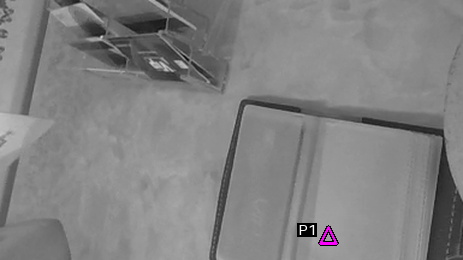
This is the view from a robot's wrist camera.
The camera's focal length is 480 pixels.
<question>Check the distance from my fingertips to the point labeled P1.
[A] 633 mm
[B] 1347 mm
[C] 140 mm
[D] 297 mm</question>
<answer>[C]</answer>
